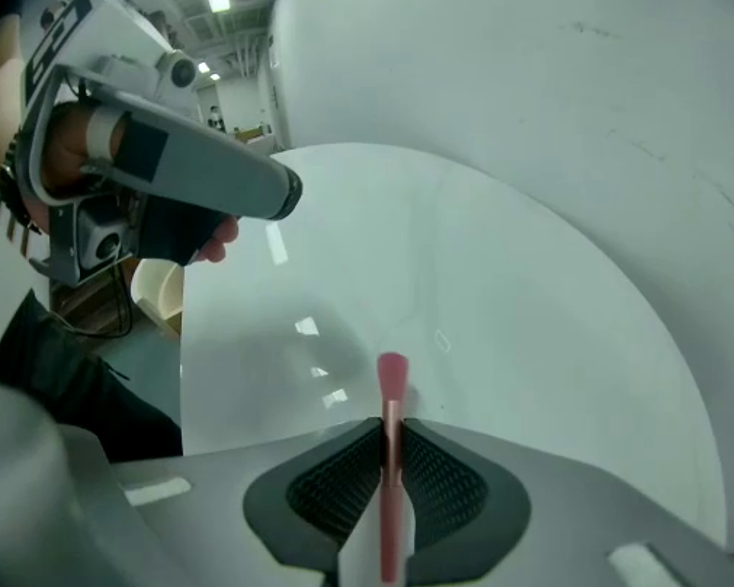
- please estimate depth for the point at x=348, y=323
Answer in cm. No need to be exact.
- approximately 18 centimeters
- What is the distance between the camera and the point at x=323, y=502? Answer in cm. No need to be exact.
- approximately 6 centimeters
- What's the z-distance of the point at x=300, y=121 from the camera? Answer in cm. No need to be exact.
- approximately 175 centimeters
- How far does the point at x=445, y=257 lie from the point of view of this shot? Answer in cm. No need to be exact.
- approximately 22 centimeters
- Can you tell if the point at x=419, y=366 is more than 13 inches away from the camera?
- no
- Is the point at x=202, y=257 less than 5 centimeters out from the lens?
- no
